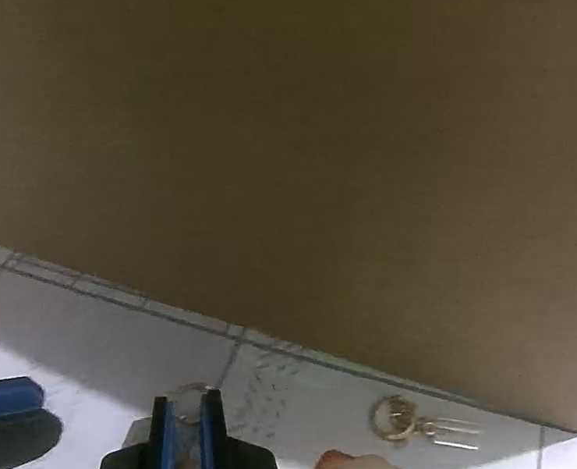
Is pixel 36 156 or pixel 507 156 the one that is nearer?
pixel 507 156

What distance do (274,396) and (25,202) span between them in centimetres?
9.9

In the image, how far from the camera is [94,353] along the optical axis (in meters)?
0.14

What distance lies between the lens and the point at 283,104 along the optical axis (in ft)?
0.27

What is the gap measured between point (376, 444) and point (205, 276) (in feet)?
0.22

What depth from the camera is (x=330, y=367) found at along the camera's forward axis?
13.7 centimetres

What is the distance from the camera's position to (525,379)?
0.11m

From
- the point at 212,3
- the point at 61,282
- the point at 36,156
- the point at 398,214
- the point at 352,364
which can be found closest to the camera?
the point at 212,3

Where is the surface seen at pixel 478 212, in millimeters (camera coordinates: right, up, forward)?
(36, 5, 85)

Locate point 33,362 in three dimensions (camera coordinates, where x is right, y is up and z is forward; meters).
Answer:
(-0.081, -0.040, 0.134)

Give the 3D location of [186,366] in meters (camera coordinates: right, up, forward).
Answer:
(-0.030, -0.039, 0.136)

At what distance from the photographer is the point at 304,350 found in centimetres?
14.1

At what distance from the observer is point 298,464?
0.12 metres

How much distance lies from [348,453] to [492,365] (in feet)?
0.15

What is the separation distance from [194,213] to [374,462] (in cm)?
8.0

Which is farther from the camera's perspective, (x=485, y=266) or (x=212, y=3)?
(x=485, y=266)

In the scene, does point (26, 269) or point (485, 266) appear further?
point (26, 269)

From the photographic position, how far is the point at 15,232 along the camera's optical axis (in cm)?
15.6

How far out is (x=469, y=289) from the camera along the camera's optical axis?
0.10 m

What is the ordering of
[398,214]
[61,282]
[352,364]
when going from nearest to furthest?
[398,214] < [352,364] < [61,282]

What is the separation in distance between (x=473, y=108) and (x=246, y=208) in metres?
0.06

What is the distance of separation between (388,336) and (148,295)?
0.259ft

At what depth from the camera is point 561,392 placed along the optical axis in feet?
0.36
